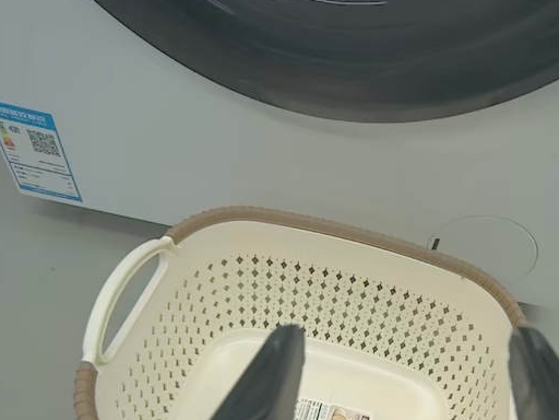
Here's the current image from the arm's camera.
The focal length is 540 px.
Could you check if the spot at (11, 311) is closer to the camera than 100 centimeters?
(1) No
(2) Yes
(2)
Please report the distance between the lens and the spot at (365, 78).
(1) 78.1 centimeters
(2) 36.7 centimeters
(2)
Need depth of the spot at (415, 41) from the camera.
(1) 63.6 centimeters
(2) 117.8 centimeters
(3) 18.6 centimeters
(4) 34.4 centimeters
(4)
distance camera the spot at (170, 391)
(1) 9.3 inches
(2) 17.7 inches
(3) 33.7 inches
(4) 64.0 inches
(2)
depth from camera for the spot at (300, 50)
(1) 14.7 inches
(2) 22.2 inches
(1)
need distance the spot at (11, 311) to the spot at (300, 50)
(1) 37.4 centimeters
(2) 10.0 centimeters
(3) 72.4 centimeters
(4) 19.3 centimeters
(1)
